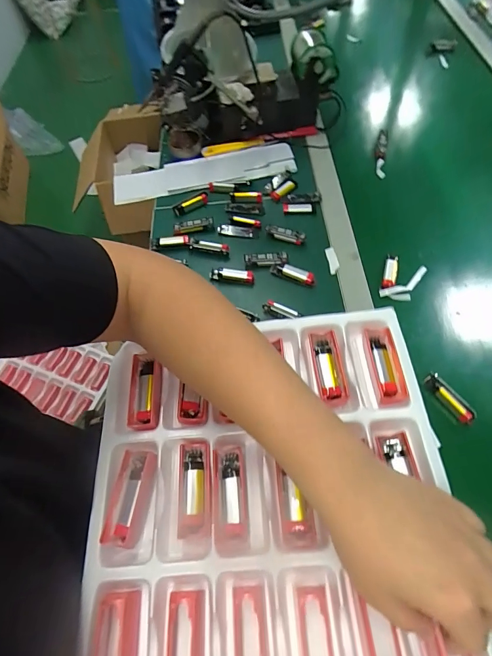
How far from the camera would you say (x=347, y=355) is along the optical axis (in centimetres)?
39.4

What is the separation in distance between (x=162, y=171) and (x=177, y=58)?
19.0 centimetres

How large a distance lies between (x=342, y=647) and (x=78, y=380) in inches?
39.67

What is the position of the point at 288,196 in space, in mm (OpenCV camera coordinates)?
(77, -234, 658)

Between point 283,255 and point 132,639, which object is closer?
point 132,639

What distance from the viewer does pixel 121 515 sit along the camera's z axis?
326mm

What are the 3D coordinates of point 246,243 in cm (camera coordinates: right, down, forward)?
(0.1, -14.2, 62.1)

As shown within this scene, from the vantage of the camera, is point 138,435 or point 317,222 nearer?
point 138,435

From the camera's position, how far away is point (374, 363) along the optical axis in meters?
0.386

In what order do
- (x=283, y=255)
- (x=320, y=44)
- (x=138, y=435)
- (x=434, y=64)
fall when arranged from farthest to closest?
(x=434, y=64) > (x=320, y=44) > (x=283, y=255) > (x=138, y=435)

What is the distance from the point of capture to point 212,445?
0.353 meters

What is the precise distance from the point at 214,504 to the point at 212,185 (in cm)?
54.8

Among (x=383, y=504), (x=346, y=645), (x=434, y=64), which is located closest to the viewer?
(x=383, y=504)

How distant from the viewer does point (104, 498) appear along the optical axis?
0.332 m

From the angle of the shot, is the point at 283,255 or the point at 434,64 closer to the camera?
the point at 283,255

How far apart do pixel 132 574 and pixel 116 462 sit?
0.304 ft

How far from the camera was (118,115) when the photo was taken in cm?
157.7

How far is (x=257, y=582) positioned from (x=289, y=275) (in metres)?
0.397

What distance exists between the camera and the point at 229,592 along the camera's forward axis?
296 millimetres

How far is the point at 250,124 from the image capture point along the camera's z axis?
718mm

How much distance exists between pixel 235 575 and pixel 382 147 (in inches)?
28.65

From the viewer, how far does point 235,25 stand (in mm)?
581

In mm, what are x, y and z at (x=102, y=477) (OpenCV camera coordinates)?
(-132, 137, 339)
